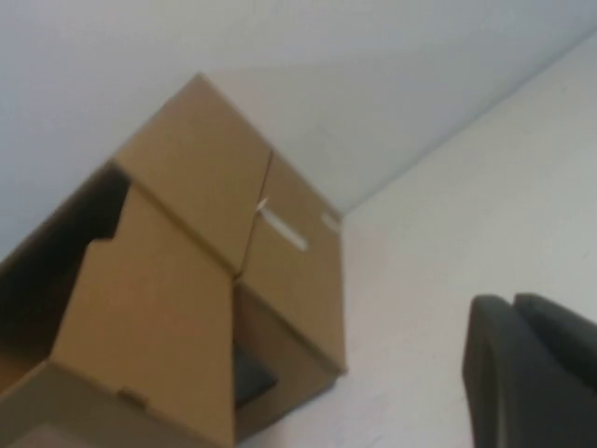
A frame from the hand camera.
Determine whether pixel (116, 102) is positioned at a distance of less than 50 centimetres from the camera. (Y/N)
N
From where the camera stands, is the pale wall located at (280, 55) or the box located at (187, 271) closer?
The box
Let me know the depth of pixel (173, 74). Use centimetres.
Roughly 74.8 centimetres
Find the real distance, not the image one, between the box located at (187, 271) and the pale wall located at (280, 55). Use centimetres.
Roughly 38.5 centimetres
